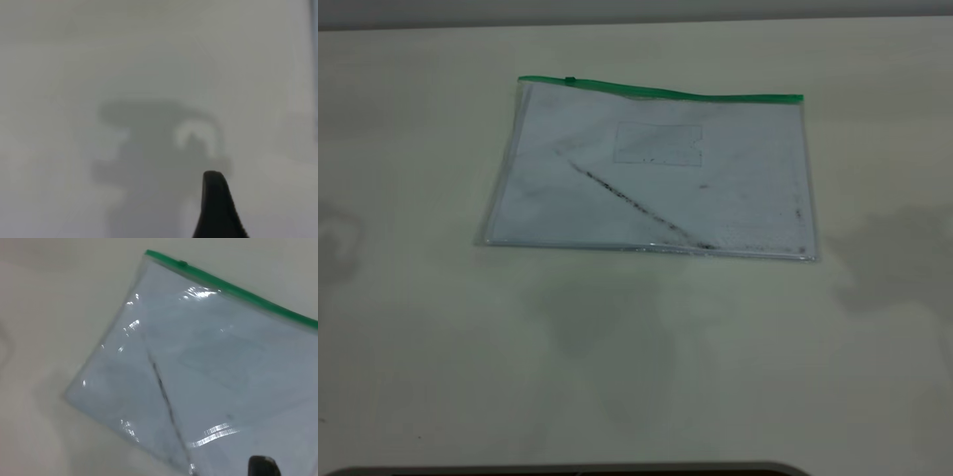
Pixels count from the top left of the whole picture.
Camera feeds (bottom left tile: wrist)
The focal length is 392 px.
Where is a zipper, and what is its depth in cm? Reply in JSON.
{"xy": [259, 299], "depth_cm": 46.5}
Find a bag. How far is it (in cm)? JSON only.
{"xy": [227, 373], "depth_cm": 44.9}
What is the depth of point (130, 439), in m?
0.45
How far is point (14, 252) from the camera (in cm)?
58.6
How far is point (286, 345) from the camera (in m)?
0.44
